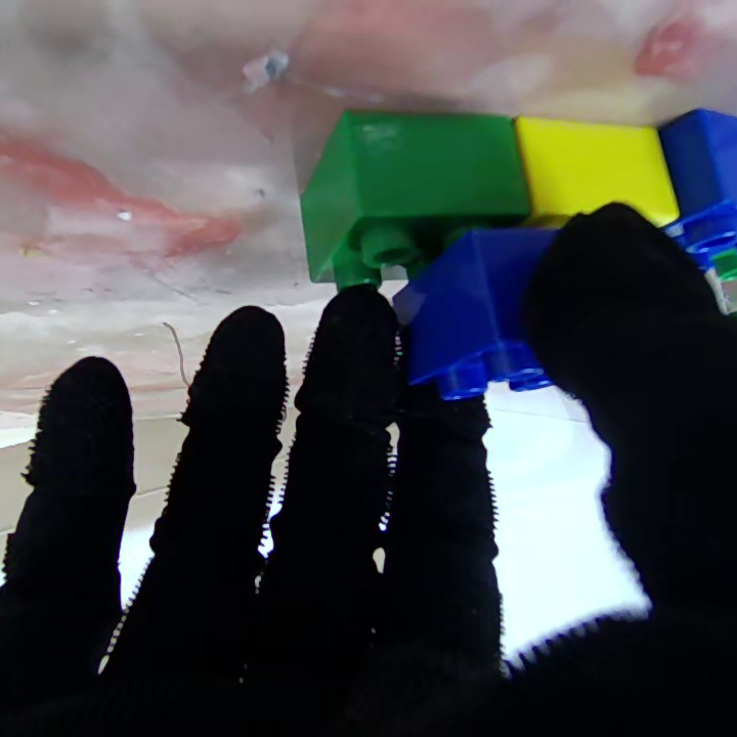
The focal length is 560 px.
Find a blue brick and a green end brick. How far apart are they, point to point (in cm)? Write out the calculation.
Blue brick: pixel (458, 303), depth ≈ 9.4 cm
Green end brick: pixel (417, 180), depth ≈ 9.5 cm
Difference in the image plane ≈ 2.2 cm
Depth difference = 9.5 − 9.4 = 0.1 cm
Total distance = √(difference in the image plane² + depth difference²) = √(2.2² + 0.1²) = 2.2 cm
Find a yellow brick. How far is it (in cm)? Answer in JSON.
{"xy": [594, 165], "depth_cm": 10.4}
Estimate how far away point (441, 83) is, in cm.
9.0
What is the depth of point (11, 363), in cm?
23.5
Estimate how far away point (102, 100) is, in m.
0.086
